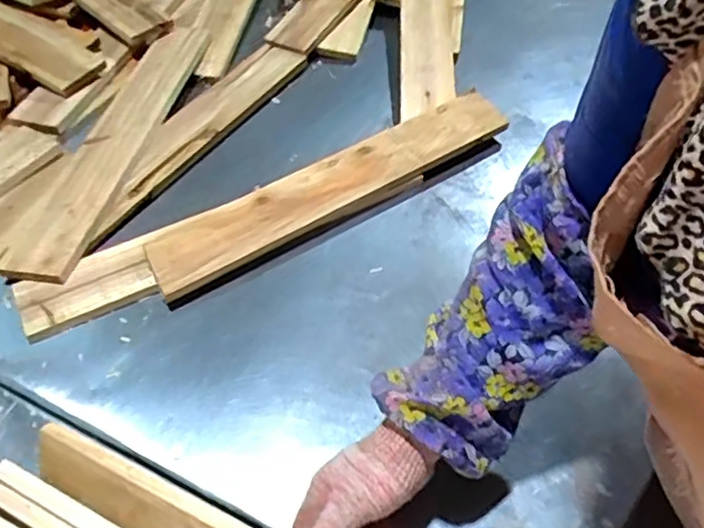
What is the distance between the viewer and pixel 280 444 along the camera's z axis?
0.572m

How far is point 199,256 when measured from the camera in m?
0.684

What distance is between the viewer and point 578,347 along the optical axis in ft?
1.522

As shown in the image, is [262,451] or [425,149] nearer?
[262,451]

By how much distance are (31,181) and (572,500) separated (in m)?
0.722

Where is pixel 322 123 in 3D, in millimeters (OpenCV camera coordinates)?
(-46, -217, 945)

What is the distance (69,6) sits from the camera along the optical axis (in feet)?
3.243

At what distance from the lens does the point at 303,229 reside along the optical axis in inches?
28.39

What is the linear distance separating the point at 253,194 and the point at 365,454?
377 mm

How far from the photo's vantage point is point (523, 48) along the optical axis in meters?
0.943

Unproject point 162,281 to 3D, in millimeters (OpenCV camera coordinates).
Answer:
(-206, 19, 664)

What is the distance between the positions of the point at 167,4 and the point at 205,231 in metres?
0.487

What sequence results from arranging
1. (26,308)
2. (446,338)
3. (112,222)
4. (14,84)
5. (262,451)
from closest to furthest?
1. (446,338)
2. (262,451)
3. (26,308)
4. (112,222)
5. (14,84)

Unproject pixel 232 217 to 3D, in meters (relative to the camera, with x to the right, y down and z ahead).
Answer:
(-0.141, -0.055, 0.724)

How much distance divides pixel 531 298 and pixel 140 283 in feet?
1.456

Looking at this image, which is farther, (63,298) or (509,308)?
(63,298)

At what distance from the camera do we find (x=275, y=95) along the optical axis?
0.896m

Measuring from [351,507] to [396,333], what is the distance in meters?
0.234

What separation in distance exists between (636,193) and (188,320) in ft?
1.716

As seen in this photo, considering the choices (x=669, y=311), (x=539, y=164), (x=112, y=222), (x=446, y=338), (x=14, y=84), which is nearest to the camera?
(x=669, y=311)

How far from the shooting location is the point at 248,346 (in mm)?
650

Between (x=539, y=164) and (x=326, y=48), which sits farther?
(x=326, y=48)

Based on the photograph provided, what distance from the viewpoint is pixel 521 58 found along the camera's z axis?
92.8 cm
